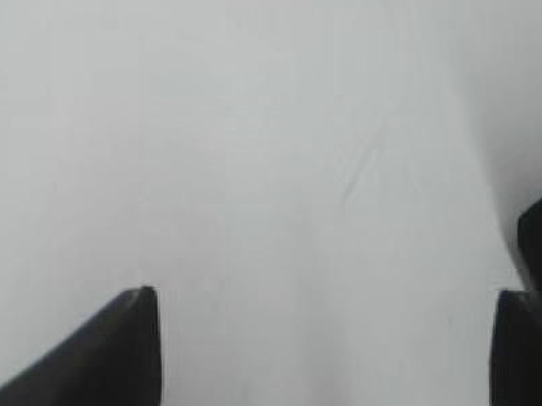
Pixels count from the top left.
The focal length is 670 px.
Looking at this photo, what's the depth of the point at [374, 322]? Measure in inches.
Depth: 11.7 inches.
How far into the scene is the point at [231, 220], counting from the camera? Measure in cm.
The depth is 32.5 centimetres.
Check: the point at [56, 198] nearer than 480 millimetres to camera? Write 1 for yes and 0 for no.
1
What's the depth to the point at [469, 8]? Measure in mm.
Roughly 399 millimetres.
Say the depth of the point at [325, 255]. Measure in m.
Close to 0.314 metres.
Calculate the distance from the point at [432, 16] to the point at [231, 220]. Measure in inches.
About 7.2 inches apart.
